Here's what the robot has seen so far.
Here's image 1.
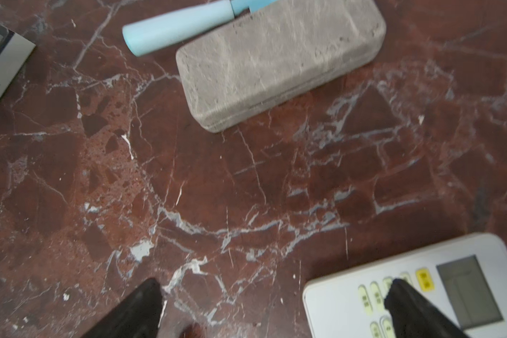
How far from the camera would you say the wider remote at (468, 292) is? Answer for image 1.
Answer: 154 mm
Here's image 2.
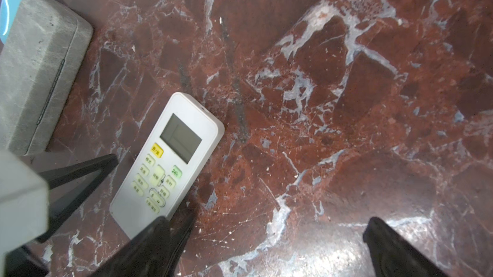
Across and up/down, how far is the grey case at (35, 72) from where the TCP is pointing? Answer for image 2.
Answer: 229 mm to the left / 32 mm up
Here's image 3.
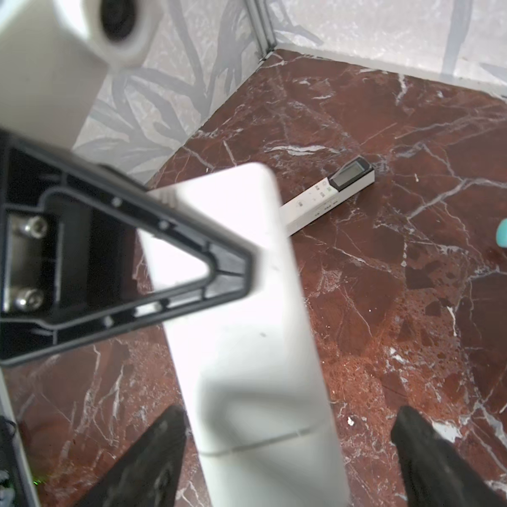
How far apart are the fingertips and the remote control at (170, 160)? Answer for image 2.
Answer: 116 mm
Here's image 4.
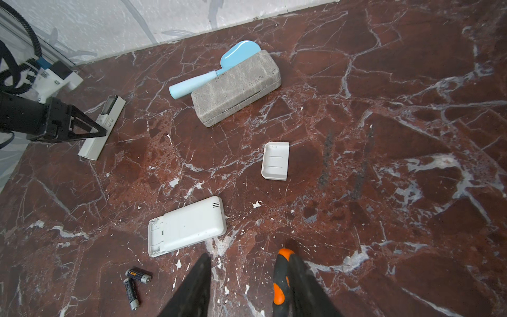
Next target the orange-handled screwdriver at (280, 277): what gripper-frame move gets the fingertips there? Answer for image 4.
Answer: 40 mm to the right / 115 mm down / 63 mm forward
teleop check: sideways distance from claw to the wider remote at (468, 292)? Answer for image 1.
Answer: 127 mm to the right
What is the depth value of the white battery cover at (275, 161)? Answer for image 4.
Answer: 273 mm
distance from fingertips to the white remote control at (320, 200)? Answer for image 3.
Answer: 288 mm
